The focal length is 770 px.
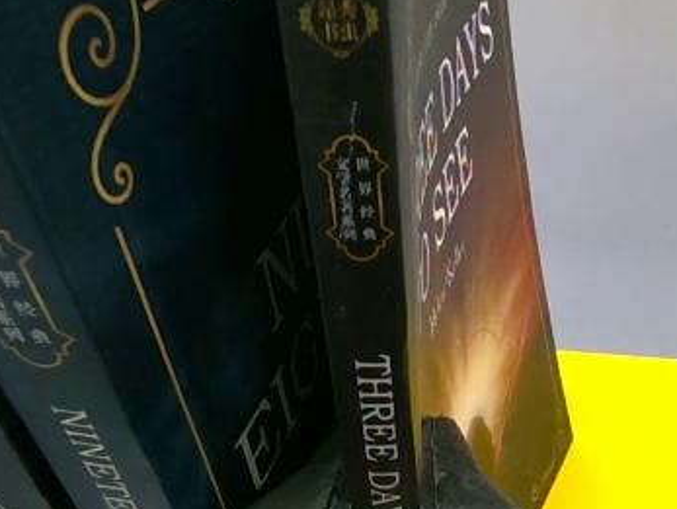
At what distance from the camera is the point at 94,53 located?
0.07 metres

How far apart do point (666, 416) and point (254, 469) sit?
0.739 ft

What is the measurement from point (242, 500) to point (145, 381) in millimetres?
32

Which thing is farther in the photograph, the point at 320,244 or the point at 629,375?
the point at 629,375

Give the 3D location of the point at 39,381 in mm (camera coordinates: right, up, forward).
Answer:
(-31, -13, 82)

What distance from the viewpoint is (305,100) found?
0.07 meters

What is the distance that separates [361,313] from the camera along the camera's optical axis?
0.272ft

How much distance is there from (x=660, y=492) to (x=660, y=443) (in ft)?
0.08

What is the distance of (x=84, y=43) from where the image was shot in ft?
0.23

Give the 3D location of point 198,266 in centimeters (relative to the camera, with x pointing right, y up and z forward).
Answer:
(-1.6, -0.2, 9.0)

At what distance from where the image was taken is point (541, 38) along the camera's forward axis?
0.39m

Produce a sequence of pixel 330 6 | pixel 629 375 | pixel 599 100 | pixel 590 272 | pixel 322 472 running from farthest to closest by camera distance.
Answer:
pixel 590 272
pixel 599 100
pixel 629 375
pixel 322 472
pixel 330 6

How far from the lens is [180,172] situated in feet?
0.28

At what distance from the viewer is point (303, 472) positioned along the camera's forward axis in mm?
107

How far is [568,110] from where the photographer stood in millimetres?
402

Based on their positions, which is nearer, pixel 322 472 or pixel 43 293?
pixel 43 293
